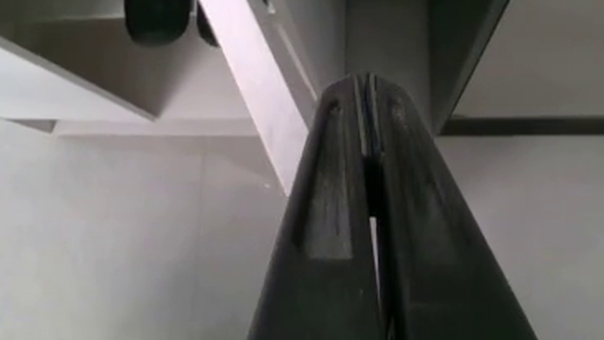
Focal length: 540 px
Prompt: How far does the surface at (117, 184) lie from the point of view of this shot (cm)?
Response: 104.9

Prompt: How far off is the surface at (136, 299) from whoever took this picture (cm)?
Response: 103.9

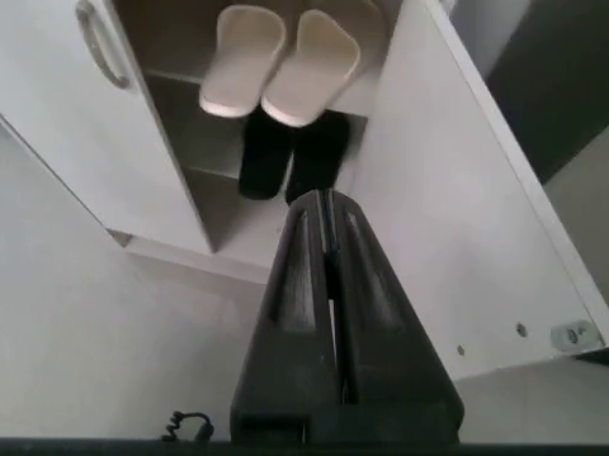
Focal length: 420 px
Prompt: How far does the surface at (57, 50) lie from the point of view of this shot (cm)?
Response: 38.7

Prompt: How far off is the surface at (66, 375) from whoever took this picture (cm)?
Response: 99.0

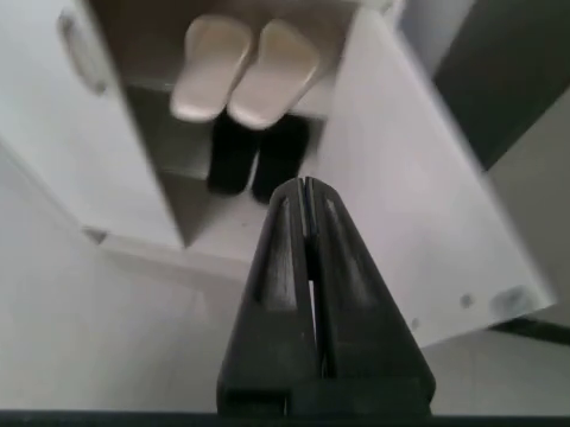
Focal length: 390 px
Prompt: How far does the surface at (154, 335) lie from the point of view of this shot (cm)?
Response: 101.0

Prompt: How far off is the surface at (11, 240) from whoever took this picture (cm)?
Response: 109.0

